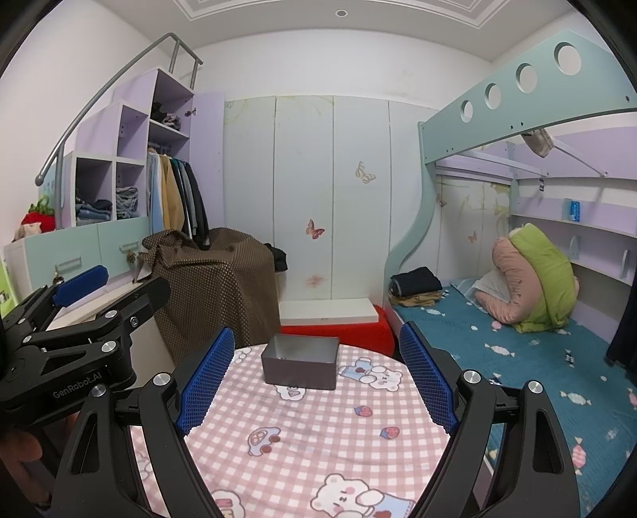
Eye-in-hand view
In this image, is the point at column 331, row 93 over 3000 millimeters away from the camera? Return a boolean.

false

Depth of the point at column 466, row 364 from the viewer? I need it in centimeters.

83.9

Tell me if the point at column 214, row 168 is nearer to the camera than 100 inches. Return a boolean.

true

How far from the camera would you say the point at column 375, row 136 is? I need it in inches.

59.9

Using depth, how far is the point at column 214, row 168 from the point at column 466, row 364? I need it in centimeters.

185.3

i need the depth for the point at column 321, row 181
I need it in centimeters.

160.6

